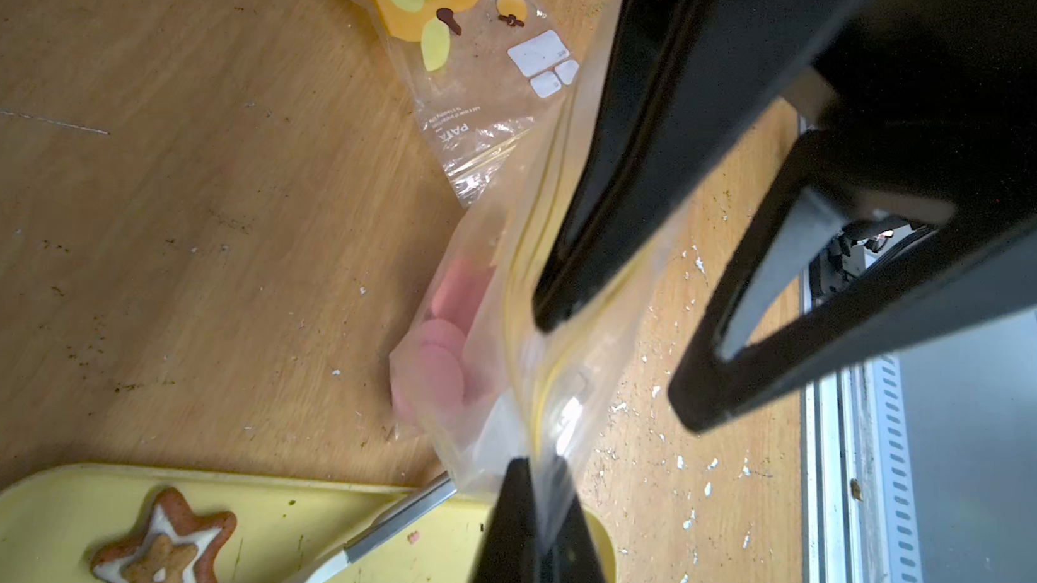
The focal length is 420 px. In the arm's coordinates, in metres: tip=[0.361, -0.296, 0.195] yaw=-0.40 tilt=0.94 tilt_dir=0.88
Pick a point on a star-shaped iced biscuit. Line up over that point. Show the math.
Star-shaped iced biscuit: at (164, 551)
Going straight down, the gripper lands at: (419, 454)
Offset right in the image ≈ -0.109 m
Offset up in the image ≈ -0.034 m
Image right, in the arm's axes = (cos(yaw), sin(yaw)) = (cos(-0.40), sin(-0.40)) = (0.921, -0.389)
Image up, in the arm's axes = (-sin(yaw), cos(yaw)) = (0.389, 0.921)
Move = offset right * image right + offset up * image up = -0.109 * (0.921, -0.389) + (-0.034) * (0.389, 0.921) = (-0.114, 0.011) m
Target = tip + move = (0.361, -0.296) + (-0.114, 0.011) = (0.247, -0.285) m
Distance to move = sqrt((-0.114)^2 + 0.011^2) = 0.115 m
Lined up before moving (within 0.02 m)? 0.115 >= 0.02, so no
